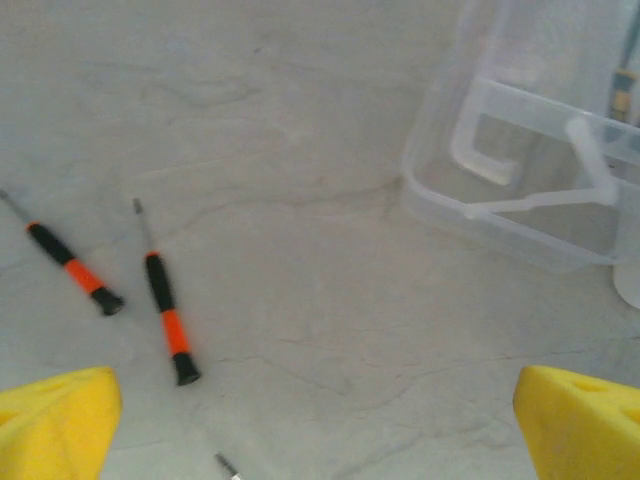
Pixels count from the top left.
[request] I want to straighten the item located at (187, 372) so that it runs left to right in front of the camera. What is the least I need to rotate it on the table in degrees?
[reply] 66 deg
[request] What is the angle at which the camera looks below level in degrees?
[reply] 66 deg
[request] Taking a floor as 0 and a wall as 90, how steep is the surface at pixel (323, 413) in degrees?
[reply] 0 deg
